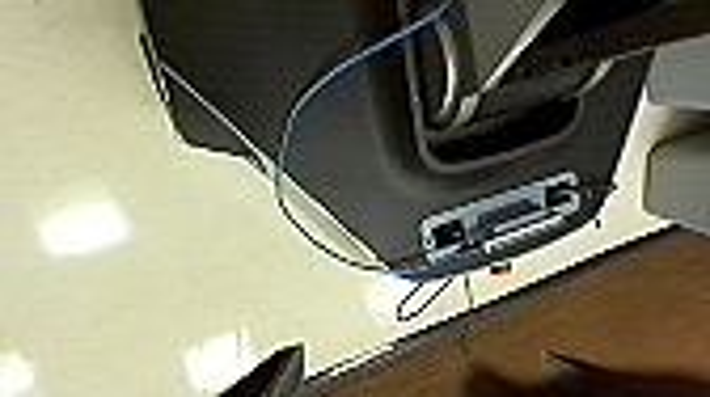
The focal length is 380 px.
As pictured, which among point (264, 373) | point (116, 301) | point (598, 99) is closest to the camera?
point (264, 373)

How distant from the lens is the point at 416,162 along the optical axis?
1.346ft

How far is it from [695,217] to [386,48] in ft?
3.198

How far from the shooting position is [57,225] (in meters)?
0.635

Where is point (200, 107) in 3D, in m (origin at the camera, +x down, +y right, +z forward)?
(-0.086, -0.145, 0.360)

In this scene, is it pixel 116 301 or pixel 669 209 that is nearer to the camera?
pixel 116 301

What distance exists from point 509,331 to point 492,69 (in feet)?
2.932

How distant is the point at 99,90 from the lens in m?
0.599

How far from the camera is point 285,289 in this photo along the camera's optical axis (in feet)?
2.550

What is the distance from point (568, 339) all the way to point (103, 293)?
45.68 inches

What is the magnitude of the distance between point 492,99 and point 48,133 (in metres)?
0.650

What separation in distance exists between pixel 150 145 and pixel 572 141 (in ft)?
2.086

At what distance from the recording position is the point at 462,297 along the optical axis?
926mm

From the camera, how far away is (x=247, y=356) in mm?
791

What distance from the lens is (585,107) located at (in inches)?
18.84

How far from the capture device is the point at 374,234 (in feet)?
1.364

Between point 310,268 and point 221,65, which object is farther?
point 310,268

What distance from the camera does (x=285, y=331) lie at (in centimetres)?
80.1

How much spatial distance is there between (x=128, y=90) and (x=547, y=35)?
1.990 feet

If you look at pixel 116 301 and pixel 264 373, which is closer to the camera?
pixel 264 373

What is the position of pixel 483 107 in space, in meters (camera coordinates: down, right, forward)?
(-0.085, 0.120, 0.356)

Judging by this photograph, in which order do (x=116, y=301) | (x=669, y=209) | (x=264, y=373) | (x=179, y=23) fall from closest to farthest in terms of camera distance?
1. (x=264, y=373)
2. (x=179, y=23)
3. (x=116, y=301)
4. (x=669, y=209)

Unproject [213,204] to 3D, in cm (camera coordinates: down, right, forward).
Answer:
(1.1, -25.6, 69.6)
